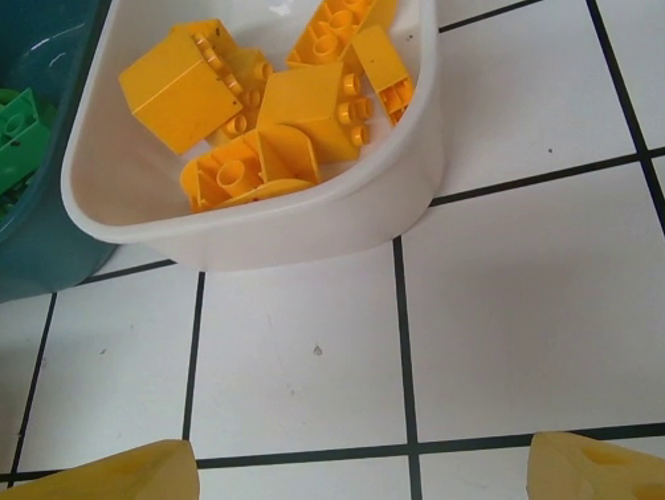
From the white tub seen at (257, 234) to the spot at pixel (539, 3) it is 7.0 in.
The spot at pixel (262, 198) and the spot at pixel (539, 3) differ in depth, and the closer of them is the spot at pixel (262, 198).
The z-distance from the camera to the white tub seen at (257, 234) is 7.8 in.
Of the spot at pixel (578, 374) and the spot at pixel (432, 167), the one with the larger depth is the spot at pixel (432, 167).
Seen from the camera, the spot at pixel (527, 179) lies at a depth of 8.4 in.
